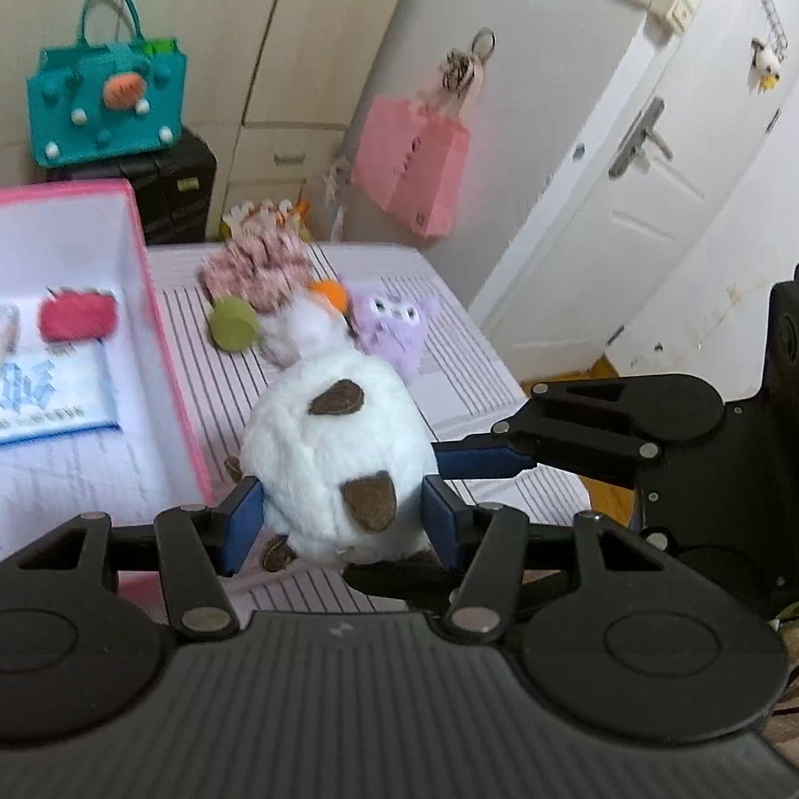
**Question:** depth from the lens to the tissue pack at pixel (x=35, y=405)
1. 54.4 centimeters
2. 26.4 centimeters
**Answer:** 2.

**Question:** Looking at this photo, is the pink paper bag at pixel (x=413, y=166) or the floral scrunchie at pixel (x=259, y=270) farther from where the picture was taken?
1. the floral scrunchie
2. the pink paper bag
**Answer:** 2.

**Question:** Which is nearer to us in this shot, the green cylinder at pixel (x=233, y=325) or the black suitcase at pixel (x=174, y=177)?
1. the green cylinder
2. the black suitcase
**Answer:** 1.

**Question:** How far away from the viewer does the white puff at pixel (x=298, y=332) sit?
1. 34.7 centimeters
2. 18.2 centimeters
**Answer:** 1.

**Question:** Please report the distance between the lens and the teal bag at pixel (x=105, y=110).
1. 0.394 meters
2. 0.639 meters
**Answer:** 2.

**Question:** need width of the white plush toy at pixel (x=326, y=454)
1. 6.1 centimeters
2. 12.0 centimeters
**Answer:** 1.

